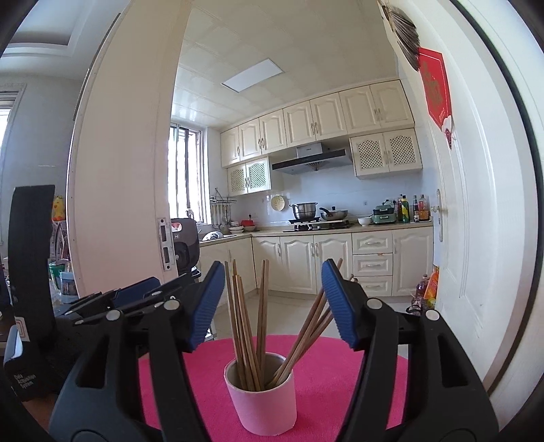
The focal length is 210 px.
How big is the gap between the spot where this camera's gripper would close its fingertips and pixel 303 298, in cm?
231.0

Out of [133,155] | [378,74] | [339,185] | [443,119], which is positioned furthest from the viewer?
[339,185]

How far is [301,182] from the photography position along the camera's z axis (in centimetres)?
268.2

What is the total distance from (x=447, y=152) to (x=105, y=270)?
42.37 inches

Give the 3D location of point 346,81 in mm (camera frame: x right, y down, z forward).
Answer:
(780, -1371, 1841)

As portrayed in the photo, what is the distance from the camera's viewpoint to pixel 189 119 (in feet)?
8.028

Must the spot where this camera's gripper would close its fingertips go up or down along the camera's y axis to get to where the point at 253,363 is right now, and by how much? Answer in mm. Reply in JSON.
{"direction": "down", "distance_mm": 151}

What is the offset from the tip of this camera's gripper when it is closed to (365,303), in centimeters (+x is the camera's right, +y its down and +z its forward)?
(3.7, 0.3, -5.3)

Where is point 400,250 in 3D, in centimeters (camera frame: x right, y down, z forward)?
(115.4, 37.4, 164.4)

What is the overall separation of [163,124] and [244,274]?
2.095 meters

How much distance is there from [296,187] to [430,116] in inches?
83.83

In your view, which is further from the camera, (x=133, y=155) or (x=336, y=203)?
(x=336, y=203)

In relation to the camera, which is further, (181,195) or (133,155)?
(181,195)

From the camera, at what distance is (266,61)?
4.966 ft

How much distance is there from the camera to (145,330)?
6.0 centimetres

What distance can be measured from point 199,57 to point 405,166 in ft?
7.141

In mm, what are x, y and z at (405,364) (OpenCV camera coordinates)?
(227, 268, 232)

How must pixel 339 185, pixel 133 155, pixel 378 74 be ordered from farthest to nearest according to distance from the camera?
pixel 339 185, pixel 378 74, pixel 133 155

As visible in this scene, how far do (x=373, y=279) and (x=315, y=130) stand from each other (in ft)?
5.558

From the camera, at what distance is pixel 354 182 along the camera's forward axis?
90.75 inches

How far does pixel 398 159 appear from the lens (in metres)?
1.831

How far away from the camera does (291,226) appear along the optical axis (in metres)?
2.605

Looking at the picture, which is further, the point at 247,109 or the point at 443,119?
the point at 247,109

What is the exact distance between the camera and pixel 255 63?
154.2 cm

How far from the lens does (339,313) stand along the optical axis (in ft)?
0.276

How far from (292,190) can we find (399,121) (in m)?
1.600

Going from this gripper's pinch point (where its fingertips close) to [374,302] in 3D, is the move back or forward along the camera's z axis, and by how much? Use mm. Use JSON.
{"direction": "back", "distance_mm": 54}
